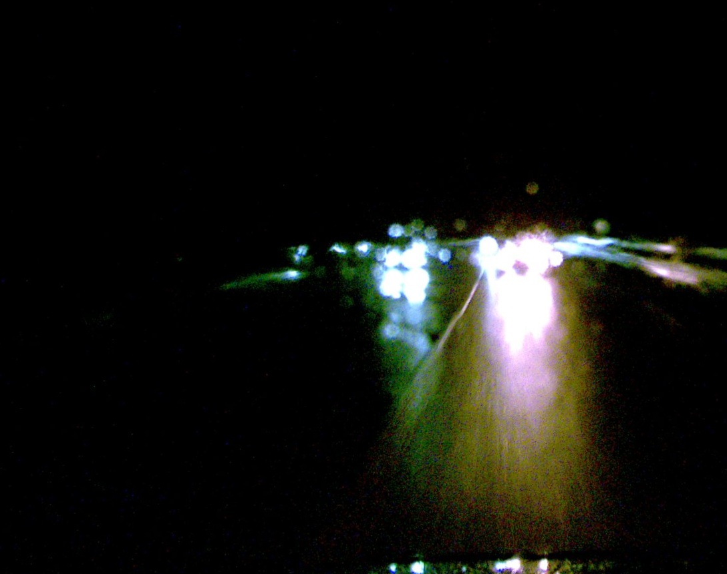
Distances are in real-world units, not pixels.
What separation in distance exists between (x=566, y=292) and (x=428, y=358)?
30.9 ft

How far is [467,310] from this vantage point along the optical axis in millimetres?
14094

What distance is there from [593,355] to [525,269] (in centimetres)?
1892

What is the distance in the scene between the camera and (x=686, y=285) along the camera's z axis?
469 inches

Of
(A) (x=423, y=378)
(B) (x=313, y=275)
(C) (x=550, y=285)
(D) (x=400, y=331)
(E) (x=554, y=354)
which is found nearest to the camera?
(A) (x=423, y=378)

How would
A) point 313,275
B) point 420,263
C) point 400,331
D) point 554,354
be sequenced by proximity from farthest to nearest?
point 420,263 > point 313,275 > point 400,331 > point 554,354

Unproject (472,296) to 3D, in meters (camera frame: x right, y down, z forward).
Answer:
(3.04, 0.28, 17.19)

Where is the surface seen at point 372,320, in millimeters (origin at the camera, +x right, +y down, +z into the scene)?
(195, 730, 13816)

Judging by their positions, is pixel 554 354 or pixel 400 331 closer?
pixel 554 354

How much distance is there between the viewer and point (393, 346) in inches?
401

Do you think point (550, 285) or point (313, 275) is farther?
point (313, 275)

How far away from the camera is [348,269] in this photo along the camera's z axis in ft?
133

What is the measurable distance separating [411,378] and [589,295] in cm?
985

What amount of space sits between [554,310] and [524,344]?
175 inches

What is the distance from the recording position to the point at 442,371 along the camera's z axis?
7926 millimetres

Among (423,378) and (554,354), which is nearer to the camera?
(423,378)

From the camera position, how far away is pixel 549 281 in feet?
68.7

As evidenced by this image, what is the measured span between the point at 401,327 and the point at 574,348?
417cm

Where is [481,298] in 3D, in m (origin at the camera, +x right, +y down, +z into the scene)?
(3.19, 0.33, 16.54)

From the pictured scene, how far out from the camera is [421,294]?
19.1 m

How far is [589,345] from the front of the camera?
29.7 ft

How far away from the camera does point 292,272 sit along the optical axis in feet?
104

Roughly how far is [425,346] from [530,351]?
177cm
